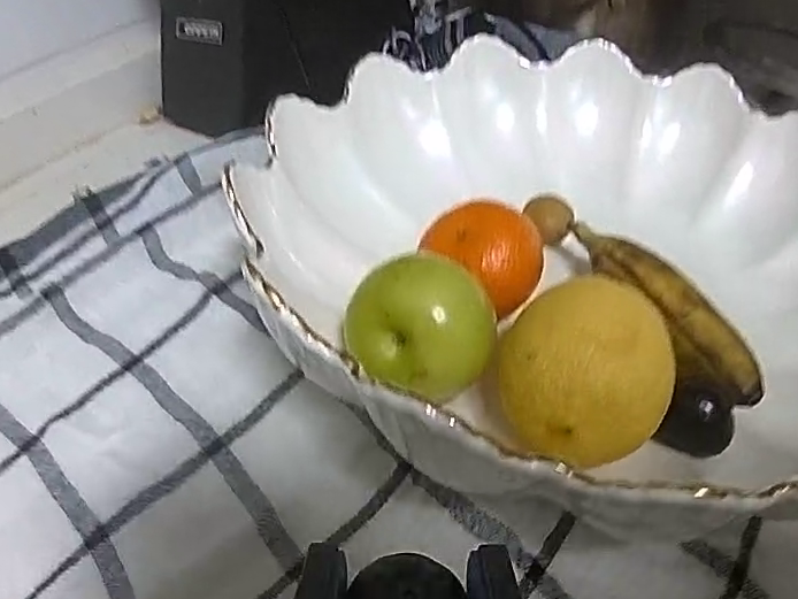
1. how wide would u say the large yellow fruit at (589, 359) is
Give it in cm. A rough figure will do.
About 5 cm
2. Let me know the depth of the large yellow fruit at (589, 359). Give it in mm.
About 192 mm
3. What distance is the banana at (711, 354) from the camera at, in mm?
About 225 mm
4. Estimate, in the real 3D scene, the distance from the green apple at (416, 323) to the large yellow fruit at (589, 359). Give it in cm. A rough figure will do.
About 5 cm
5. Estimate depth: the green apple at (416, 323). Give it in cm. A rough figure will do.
About 21 cm
